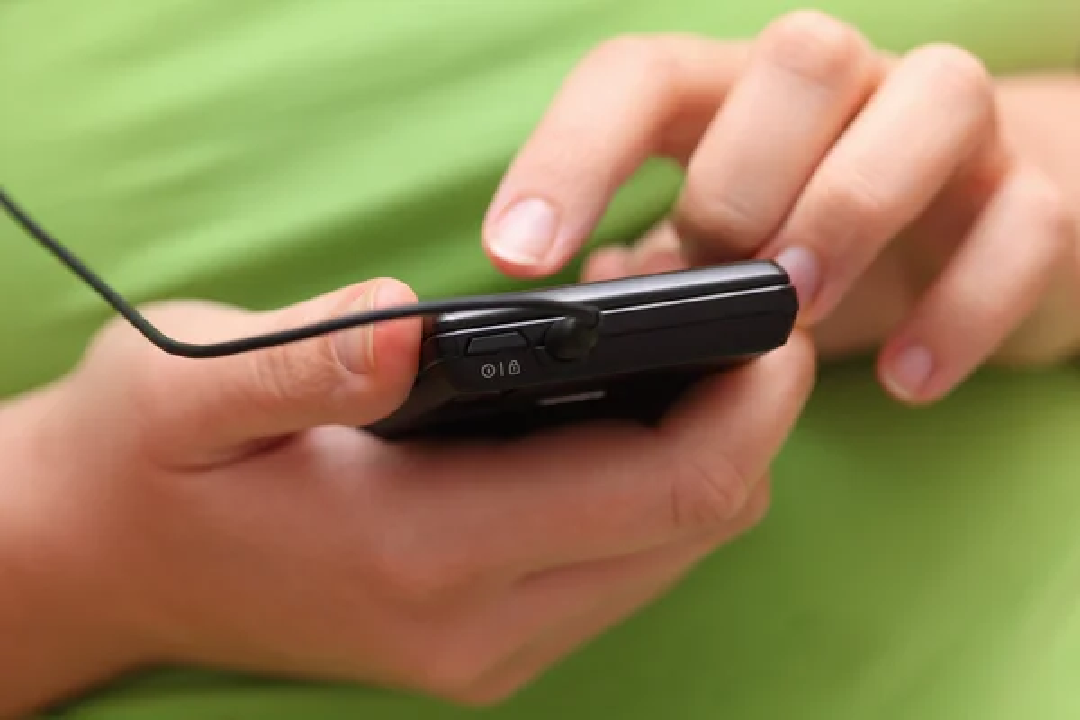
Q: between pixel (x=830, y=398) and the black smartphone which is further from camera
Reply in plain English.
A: Farther: pixel (x=830, y=398)
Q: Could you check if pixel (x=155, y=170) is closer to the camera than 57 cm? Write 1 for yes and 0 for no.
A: 1
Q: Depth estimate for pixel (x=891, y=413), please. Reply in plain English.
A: Looks like 36.2 cm.
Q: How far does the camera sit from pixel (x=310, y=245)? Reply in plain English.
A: Approximately 33.7 cm.
